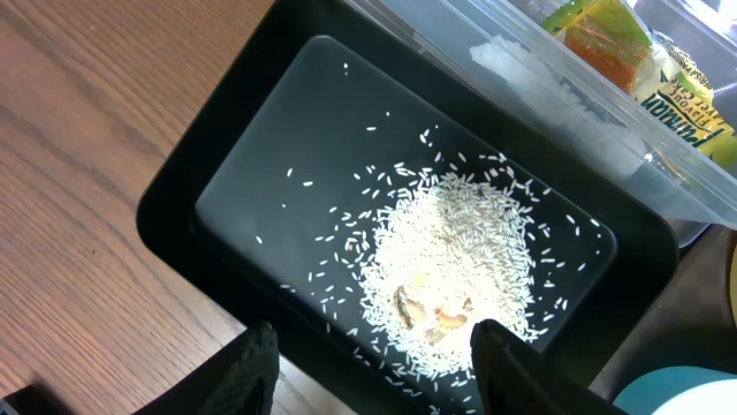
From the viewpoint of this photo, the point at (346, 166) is 25.2 cm away.
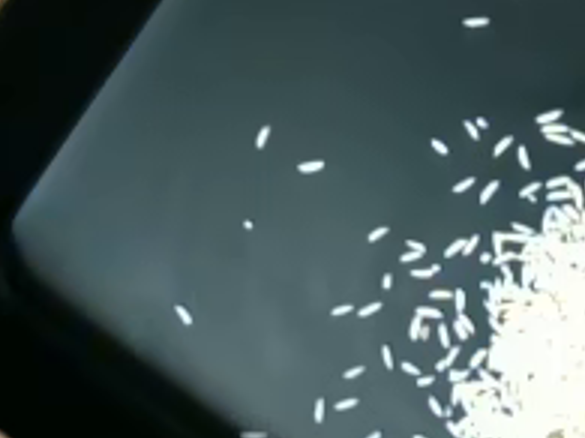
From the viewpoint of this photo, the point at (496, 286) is 24.3 cm away.
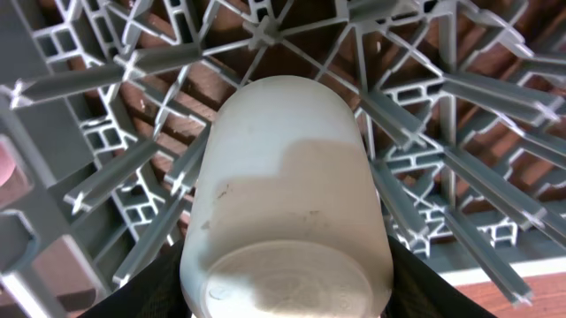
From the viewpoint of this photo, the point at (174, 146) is 22.5 cm away.
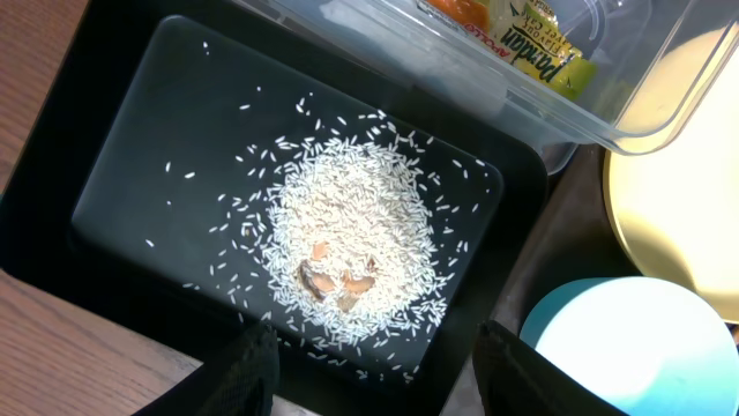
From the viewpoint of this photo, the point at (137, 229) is 24.2 cm away.
